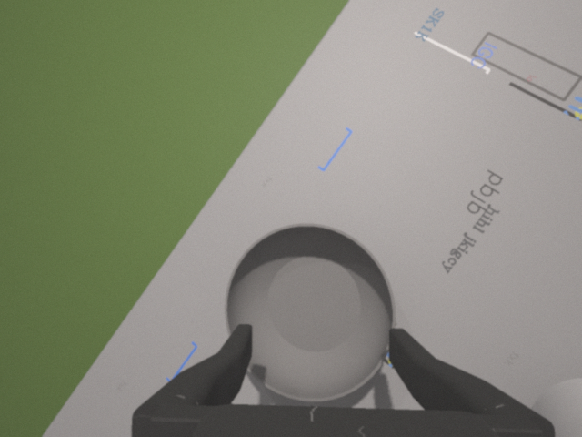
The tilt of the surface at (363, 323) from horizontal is 31°.
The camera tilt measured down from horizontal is 76°.
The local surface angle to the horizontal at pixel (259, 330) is 39°.
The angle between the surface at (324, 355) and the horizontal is 30°.
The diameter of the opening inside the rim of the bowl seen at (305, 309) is 0.09 m.
